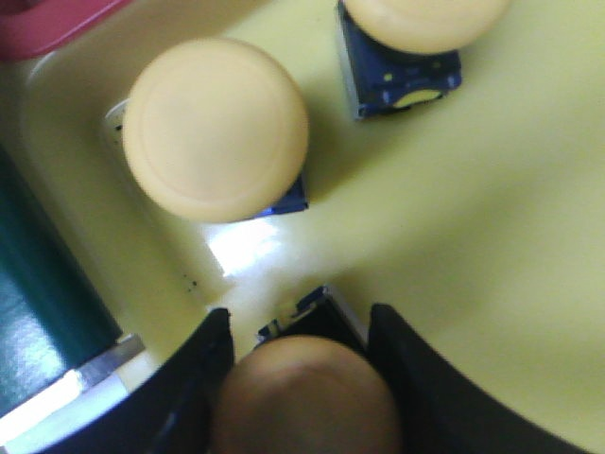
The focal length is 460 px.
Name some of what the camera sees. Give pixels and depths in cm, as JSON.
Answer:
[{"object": "yellow button", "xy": [304, 396], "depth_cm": 8.4}, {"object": "red tray", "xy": [46, 20], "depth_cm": 14.5}, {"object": "yellow tray", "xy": [492, 237], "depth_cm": 16.7}]

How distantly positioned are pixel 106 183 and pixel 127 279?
3.8 cm

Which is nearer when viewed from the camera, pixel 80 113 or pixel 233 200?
pixel 233 200

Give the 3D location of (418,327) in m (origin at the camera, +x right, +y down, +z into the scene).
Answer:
(0.043, 0.040, 0.168)

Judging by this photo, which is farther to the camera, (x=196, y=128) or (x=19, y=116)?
(x=19, y=116)

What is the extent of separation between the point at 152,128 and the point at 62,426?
5.34 inches

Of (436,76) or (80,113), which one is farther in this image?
(80,113)

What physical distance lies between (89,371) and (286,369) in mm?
50

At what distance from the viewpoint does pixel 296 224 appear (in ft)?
0.560

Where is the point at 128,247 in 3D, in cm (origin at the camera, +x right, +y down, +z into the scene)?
(-5.6, 1.0, 15.4)

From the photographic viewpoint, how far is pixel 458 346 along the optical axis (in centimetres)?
16.7

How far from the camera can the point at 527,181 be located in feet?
0.545

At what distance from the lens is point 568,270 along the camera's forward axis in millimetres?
165

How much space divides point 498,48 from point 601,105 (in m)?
0.041

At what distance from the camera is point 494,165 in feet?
0.548

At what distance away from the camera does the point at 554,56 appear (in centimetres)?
16.6

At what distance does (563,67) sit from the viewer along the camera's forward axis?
16.6 centimetres

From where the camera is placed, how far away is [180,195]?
9.6 centimetres
